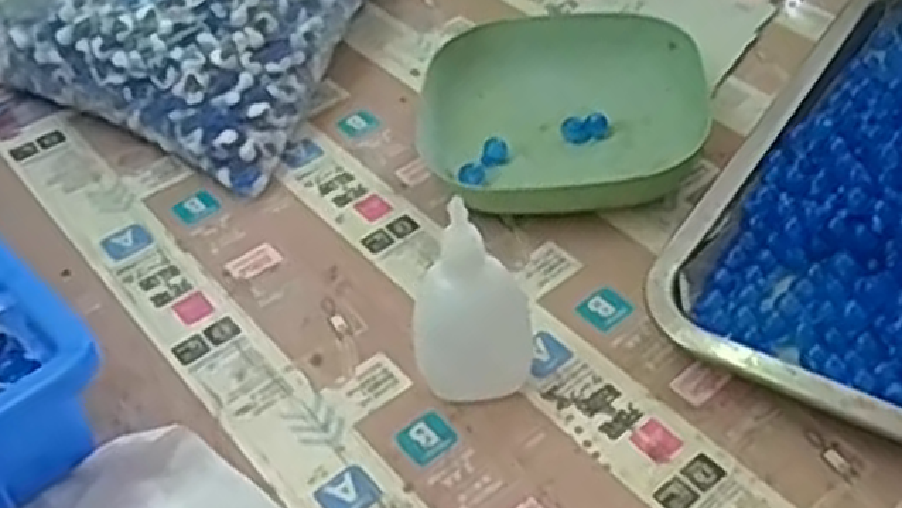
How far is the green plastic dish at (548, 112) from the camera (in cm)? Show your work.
Endpoints: (416, 115), (712, 115)
Real size ≈ 15.3 cm
Size in pixels = 712 - 416 = 296 px
Focal length ≈ 1060 px
Distance = focal length × real size / size in pixels = 1060 × 15.3 / 296 = 54.8 cm
